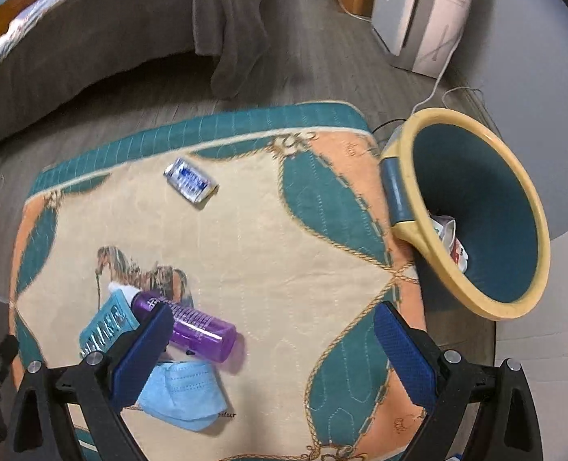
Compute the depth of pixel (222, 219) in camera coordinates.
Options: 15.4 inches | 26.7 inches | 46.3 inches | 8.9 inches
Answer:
8.9 inches
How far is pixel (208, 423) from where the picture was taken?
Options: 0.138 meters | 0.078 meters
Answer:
0.138 meters
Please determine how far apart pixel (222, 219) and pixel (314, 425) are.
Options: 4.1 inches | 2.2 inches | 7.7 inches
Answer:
7.7 inches
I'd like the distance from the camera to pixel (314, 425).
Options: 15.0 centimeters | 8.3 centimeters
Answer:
15.0 centimeters
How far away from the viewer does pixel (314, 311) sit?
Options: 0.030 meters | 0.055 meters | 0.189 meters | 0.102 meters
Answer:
0.189 meters
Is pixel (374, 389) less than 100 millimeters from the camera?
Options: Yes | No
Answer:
No
